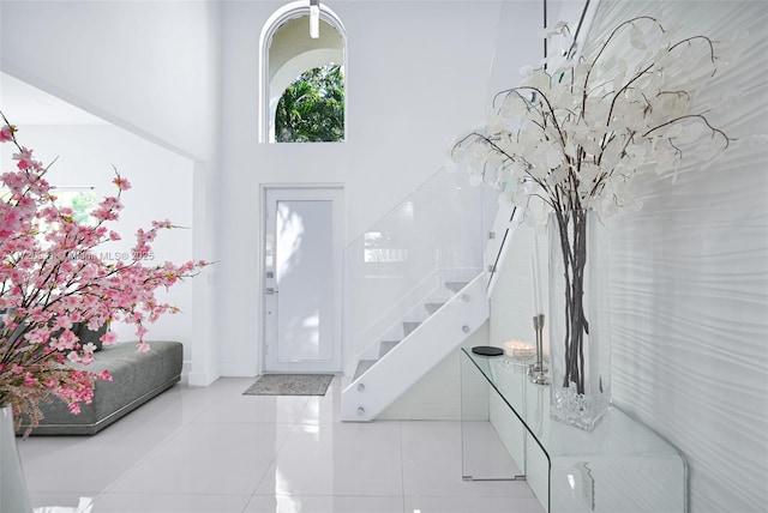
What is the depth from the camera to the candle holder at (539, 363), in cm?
193.4
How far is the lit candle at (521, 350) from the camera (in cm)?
216.8
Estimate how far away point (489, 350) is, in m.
2.479
